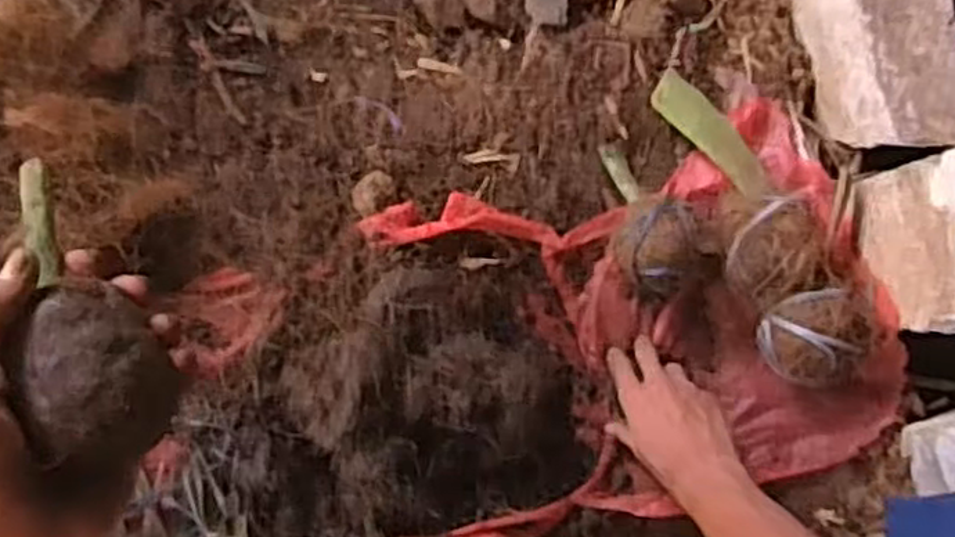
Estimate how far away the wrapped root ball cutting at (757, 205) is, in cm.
83.2
